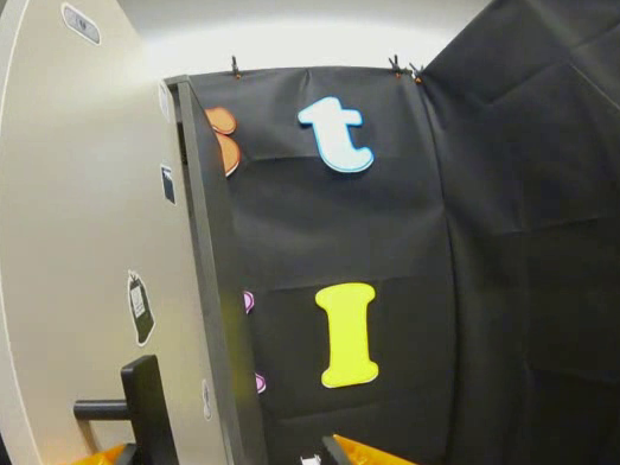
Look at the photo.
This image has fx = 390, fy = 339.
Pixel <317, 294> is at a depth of 94.2 cm.
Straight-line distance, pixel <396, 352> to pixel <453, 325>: 18.9 cm.
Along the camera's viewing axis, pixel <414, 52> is 118.2 cm out.
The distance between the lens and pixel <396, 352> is 94.7 cm.
